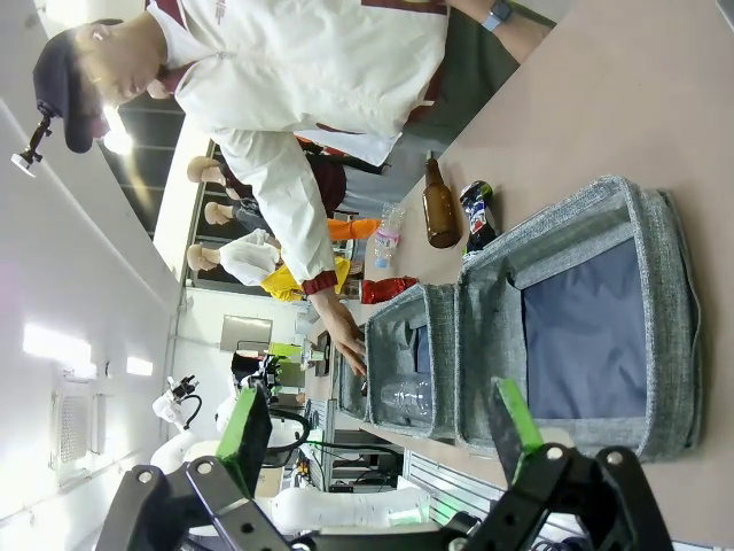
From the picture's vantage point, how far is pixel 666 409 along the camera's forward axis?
226mm

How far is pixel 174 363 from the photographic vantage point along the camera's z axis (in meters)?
5.137

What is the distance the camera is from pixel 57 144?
1993mm

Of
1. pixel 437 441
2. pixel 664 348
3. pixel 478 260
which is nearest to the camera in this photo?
pixel 664 348

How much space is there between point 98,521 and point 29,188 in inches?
103.76

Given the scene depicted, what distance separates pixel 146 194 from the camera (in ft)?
17.336

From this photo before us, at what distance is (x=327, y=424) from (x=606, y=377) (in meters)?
2.103

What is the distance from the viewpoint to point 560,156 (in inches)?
17.97

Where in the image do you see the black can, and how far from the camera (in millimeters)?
(481, 217), 568 millimeters

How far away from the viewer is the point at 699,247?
0.866ft

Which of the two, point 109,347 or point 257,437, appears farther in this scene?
point 109,347

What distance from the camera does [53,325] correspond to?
2.191 metres

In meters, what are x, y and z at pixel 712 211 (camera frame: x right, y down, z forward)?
(0.279, -0.058, 0.249)

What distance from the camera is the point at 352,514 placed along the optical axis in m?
0.944

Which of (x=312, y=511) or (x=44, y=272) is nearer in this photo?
(x=312, y=511)

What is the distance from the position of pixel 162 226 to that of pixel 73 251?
10.384 ft

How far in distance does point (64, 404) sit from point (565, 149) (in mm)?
3173

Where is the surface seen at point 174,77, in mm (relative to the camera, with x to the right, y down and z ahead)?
(-345, -370, 625)
